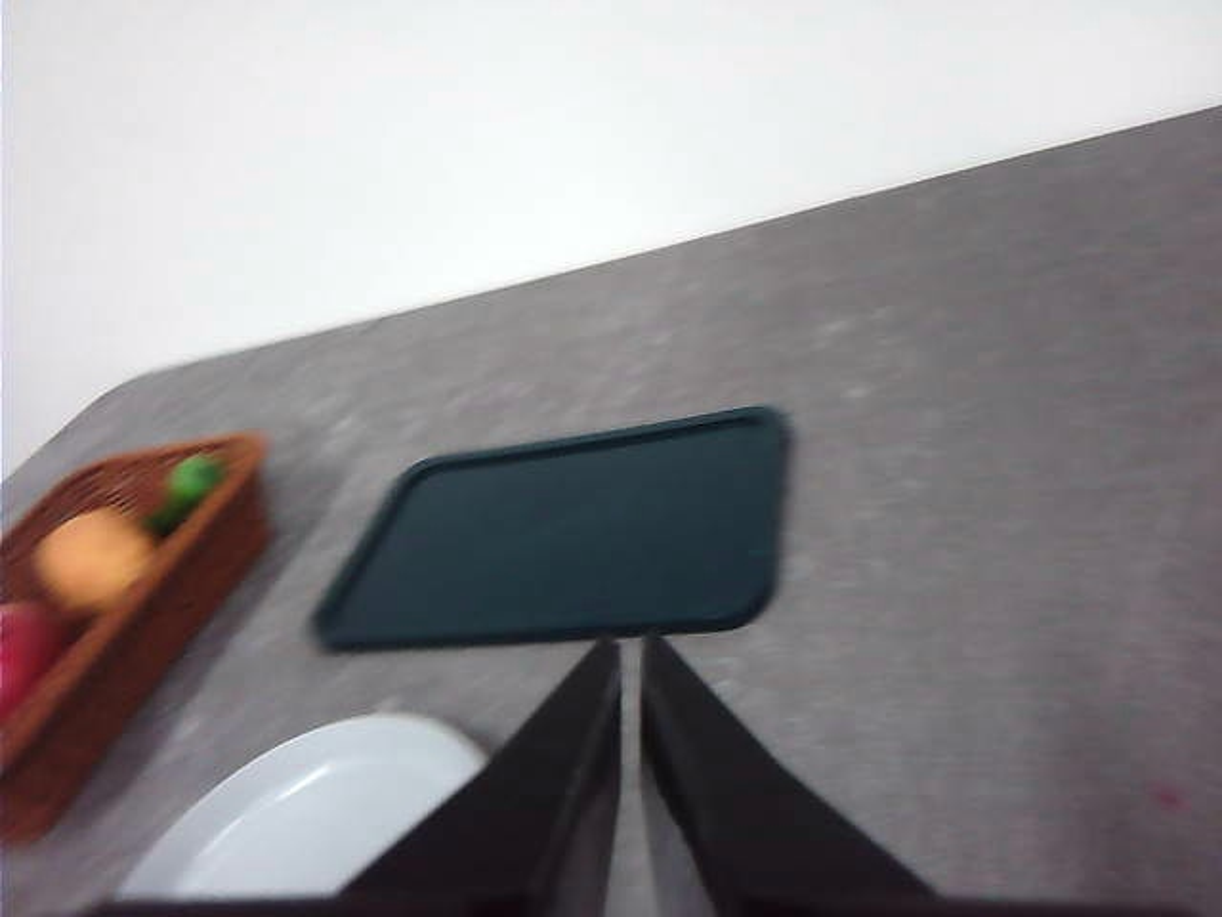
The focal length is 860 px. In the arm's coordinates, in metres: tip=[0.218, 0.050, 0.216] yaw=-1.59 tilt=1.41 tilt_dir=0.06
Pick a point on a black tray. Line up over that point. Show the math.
Black tray: pixel (573, 526)
Spot straight below the gripper: below the picture
Offset right in the picture ≈ -0.101 m
Offset up in the picture ≈ 0.297 m
Picture right, in the arm's axes = (cos(yaw), sin(yaw)) = (cos(-1.59), sin(-1.59)) = (-0.019, -1.000)
Picture up, in the arm's axes = (-sin(yaw), cos(yaw)) = (1.000, -0.019)
Move = offset right × picture right + offset up × picture up = -0.101 × (-0.019, -1.000) + 0.297 × (1.000, -0.019) = (0.299, 0.095) m
Target = tip + move = (0.218, 0.050) + (0.299, 0.095) = (0.517, 0.145) m
Length of the move = √(0.299² + 0.095²) = 0.314 m
Lined up before the move (within 0.02 m)? 0.314 ≥ 0.02, so no
